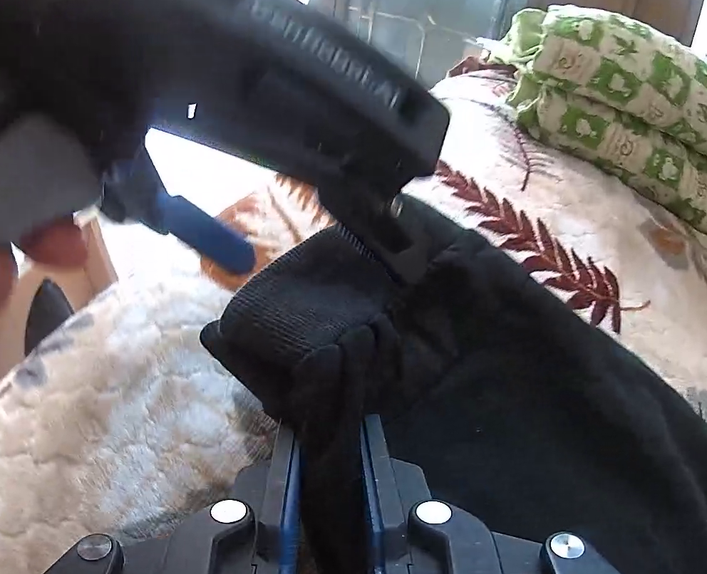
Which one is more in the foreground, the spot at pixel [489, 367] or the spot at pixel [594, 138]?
the spot at pixel [489, 367]
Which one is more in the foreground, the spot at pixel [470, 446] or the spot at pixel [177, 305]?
the spot at pixel [470, 446]
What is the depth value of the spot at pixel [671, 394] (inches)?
6.7 in
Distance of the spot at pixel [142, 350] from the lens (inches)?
7.2 in
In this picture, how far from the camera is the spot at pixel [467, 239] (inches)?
7.3 in
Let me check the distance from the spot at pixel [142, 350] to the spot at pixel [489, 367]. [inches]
5.9 in
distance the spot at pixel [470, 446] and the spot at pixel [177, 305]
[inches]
5.9 in
